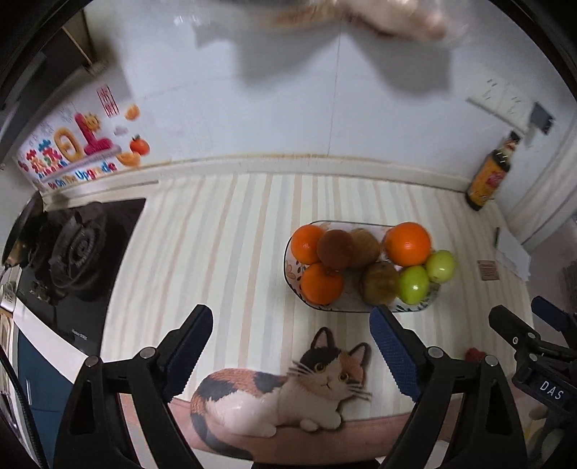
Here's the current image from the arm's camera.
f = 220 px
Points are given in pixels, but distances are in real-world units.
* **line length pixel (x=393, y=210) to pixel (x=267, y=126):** 305 millimeters
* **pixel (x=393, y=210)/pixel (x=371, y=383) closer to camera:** pixel (x=371, y=383)
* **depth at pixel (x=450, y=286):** 334 millimeters
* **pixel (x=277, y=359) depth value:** 294 millimeters
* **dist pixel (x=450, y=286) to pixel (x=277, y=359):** 336 millimeters
